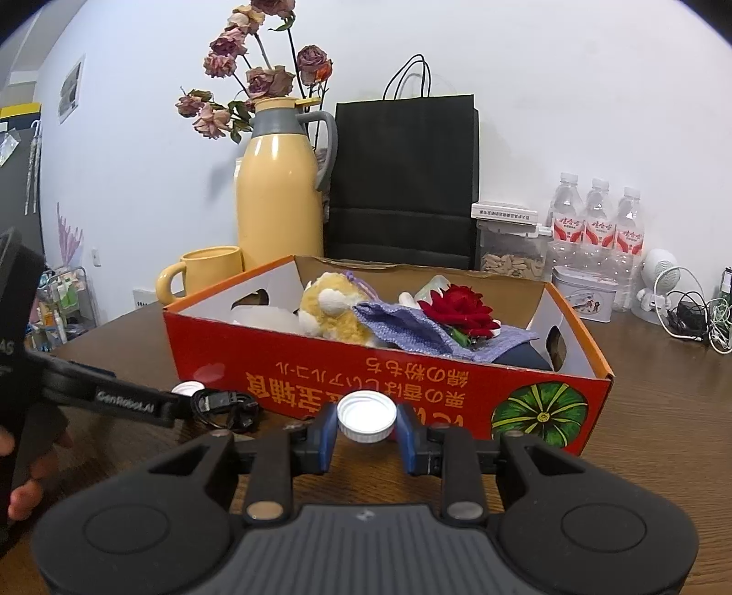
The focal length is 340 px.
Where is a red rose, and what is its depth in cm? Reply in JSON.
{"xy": [460, 309], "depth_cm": 23.2}
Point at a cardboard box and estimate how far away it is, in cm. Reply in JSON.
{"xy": [320, 366], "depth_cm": 20.8}
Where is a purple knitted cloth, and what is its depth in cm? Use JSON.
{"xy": [403, 325], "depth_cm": 21.6}
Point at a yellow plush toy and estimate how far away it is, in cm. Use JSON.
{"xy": [331, 311], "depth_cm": 25.1}
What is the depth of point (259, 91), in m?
0.45
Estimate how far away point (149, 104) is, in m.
0.80
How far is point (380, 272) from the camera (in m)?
0.41
